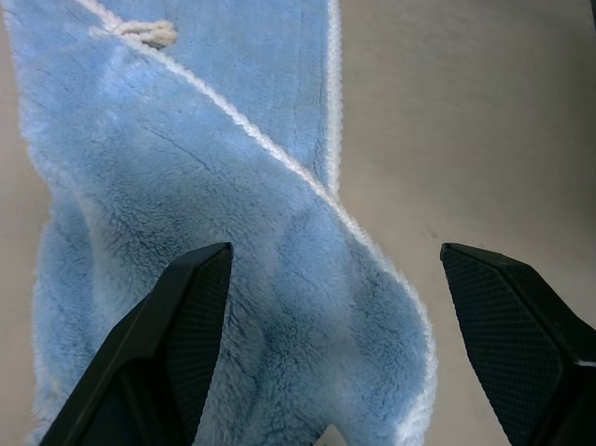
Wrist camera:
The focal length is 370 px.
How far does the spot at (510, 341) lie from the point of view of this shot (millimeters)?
72
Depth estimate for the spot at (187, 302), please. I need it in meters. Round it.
0.07
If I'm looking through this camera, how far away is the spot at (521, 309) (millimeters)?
69
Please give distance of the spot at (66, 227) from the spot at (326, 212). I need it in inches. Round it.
4
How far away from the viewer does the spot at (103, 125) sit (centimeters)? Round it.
14
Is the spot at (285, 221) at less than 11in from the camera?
yes
